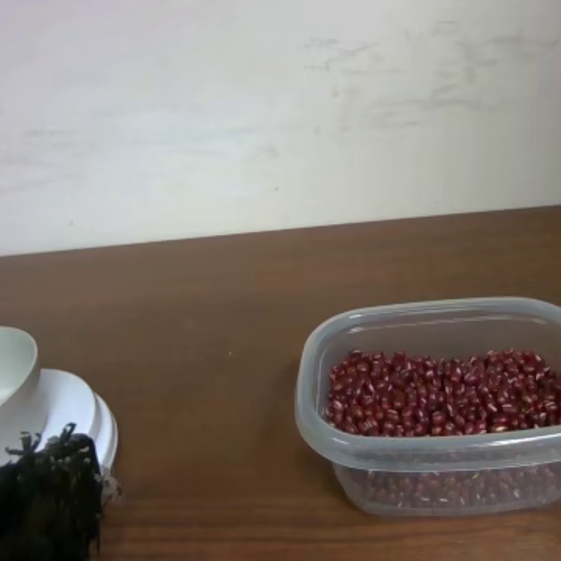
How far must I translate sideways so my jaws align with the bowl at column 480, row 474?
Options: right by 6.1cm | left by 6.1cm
right by 6.1cm
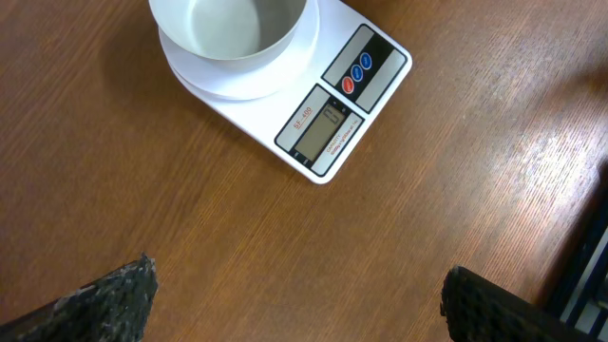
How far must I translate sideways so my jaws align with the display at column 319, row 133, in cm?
right by 1.4cm
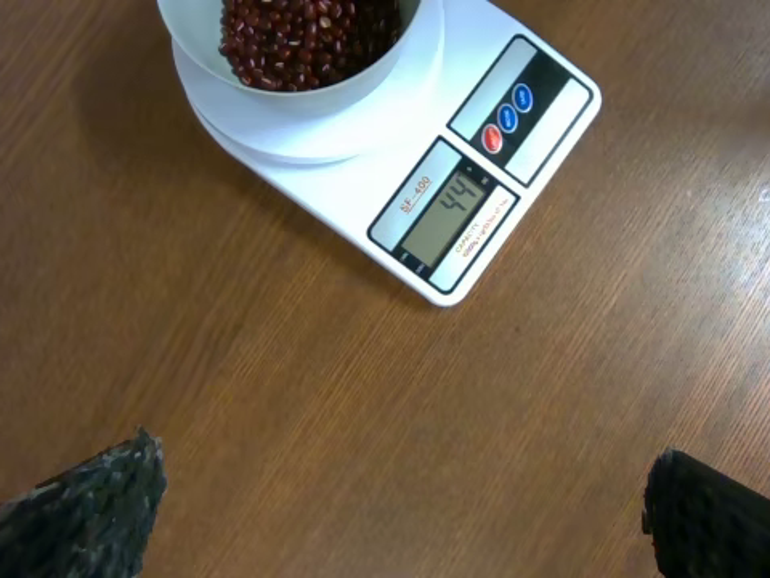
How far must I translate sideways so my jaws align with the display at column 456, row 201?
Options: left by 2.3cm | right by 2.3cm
right by 2.3cm
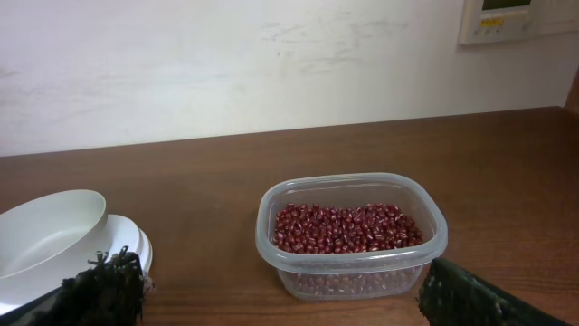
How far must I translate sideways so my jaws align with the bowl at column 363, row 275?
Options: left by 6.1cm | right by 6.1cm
right by 6.1cm
